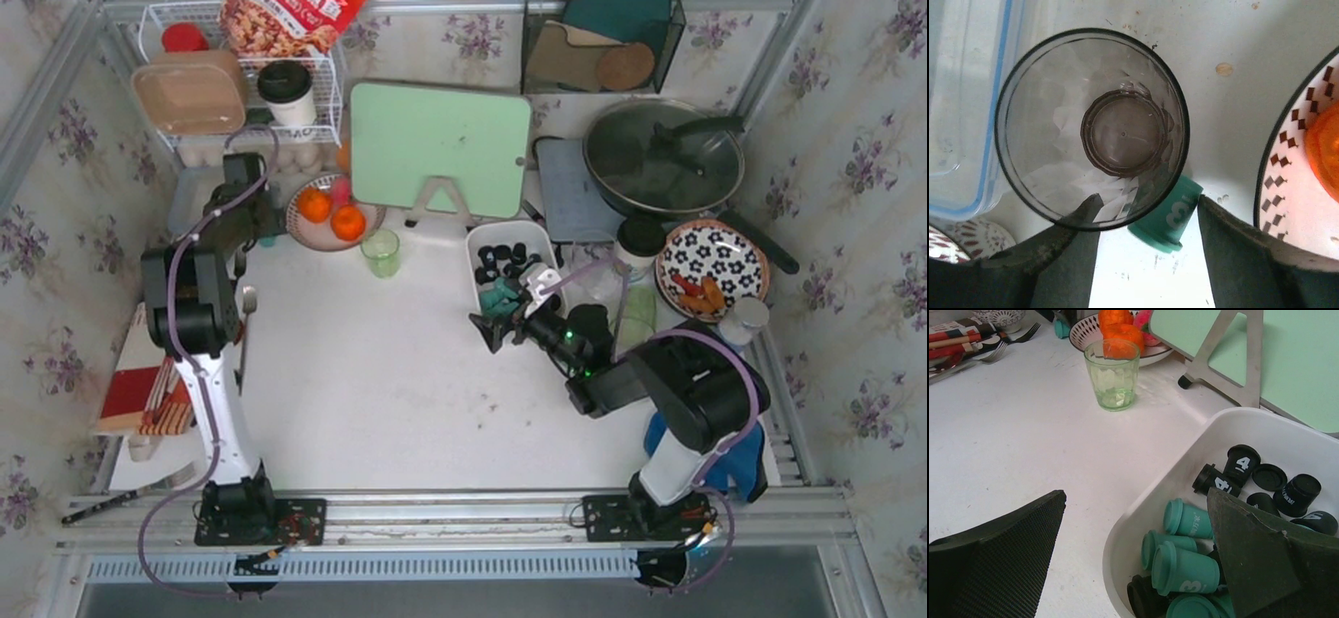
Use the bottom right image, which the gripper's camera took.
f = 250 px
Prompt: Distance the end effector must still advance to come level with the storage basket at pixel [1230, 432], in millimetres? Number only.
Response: 127

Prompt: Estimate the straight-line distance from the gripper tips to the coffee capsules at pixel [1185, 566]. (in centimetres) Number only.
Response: 6.5

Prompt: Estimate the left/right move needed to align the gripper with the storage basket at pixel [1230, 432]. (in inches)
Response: right 4.4

